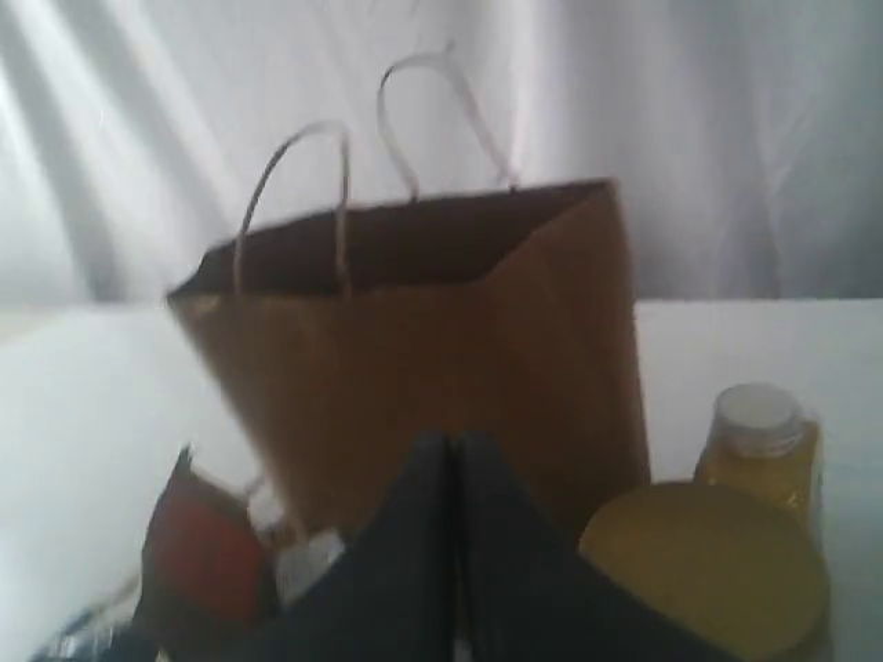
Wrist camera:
Input: If this photo were flipped upside down, would the juice bottle near x=760, y=433 appear below the jar lid?
A: no
B: yes
Output: B
Input: To move the jar lid off the picture by the shortest route, should it be slid right or left?
A: left
B: right
Output: B
Input: Should a centred tool travel away from or towards the left side of the frame to grab the jar lid?
A: towards
B: away from
Output: B
